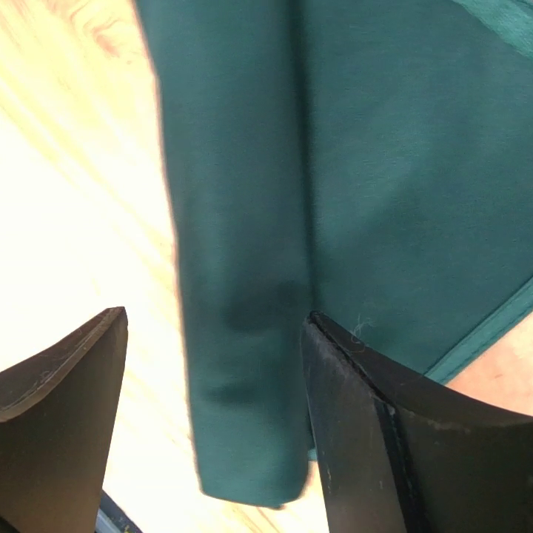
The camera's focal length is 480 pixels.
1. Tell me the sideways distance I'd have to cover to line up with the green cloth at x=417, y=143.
right: 6.6 centimeters
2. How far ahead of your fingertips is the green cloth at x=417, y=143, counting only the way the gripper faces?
4.6 centimeters
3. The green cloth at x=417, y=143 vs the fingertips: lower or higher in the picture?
higher
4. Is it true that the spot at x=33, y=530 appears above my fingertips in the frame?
no
